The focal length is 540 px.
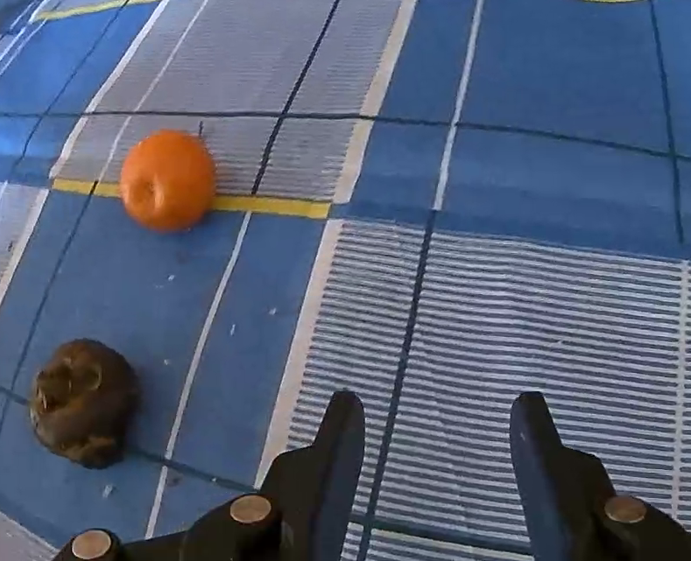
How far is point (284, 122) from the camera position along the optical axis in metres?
0.240

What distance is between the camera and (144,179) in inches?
8.02

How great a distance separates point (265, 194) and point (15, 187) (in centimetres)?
17.0

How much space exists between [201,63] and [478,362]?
21.9 centimetres

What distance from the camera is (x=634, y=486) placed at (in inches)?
5.53

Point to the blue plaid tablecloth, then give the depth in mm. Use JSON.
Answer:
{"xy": [580, 143], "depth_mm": 198}

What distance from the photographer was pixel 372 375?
179mm

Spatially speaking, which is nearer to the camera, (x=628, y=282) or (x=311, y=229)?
(x=628, y=282)

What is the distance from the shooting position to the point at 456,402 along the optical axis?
0.552ft

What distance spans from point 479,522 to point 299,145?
16.7cm

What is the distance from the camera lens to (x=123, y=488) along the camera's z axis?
18.1cm

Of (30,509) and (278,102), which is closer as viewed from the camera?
(30,509)

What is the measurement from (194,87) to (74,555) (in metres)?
0.249

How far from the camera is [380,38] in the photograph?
25.1 centimetres

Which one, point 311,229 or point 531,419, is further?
point 311,229

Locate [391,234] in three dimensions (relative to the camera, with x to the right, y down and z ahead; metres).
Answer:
(0.017, -0.017, 0.201)

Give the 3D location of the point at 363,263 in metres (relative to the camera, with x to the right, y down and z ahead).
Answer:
(0.006, -0.006, 0.199)

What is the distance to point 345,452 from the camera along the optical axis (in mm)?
100
